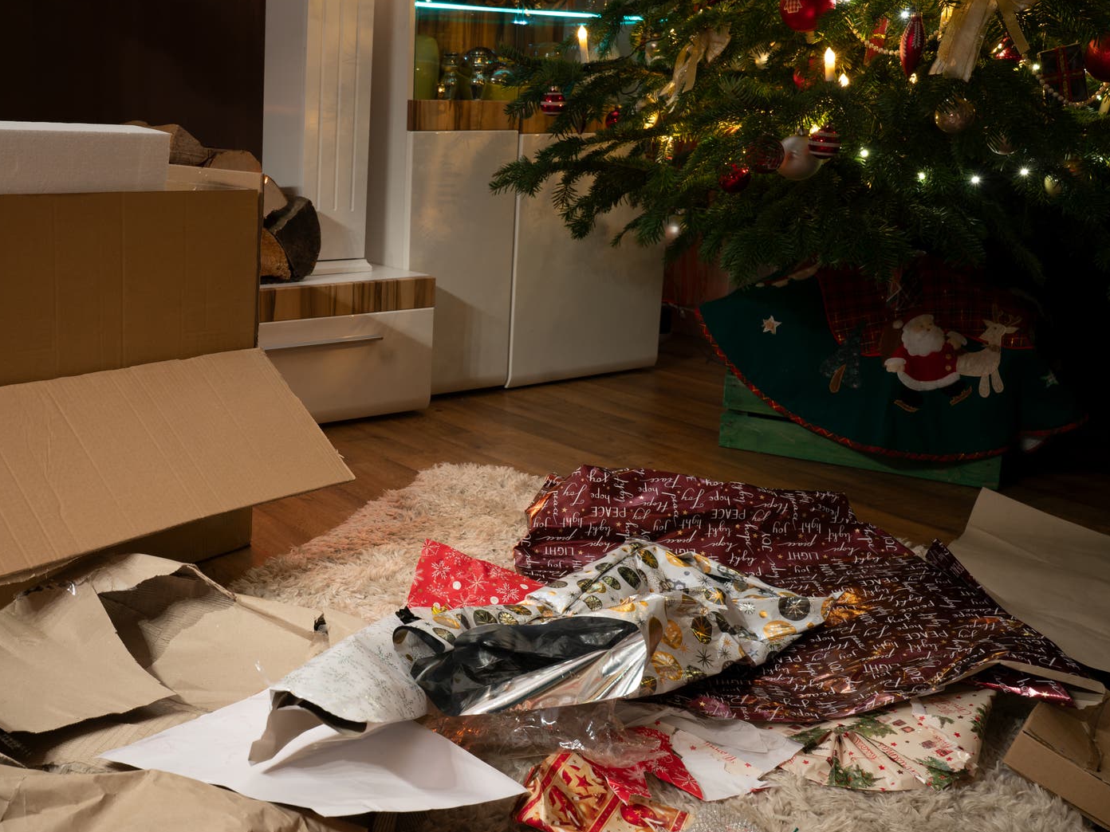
What is the depth value of the crumpled brown paper near (117, 659)? -> roughly 5.8 feet
At what distance from the camera does the dark red wrapping paper near (792, 557) appear? -> roughly 7.3 feet
how far away is point (914, 213) from the camera in this shot -> roughly 7.9 feet
Using depth, how far is the dark red wrapping paper near (792, 557) from the crumpled brown paper near (117, 659)? -> roughly 3.1 feet
Out of point (376, 126) and point (440, 684), which is closer in? -> point (440, 684)
Find the depth of point (719, 743). -> roughly 5.8 feet
Let me check the distance from point (376, 126) to point (914, 213). -> roughly 3.8 feet
Determine the distance from point (440, 684) to point (719, 743). -> roughly 1.2 feet
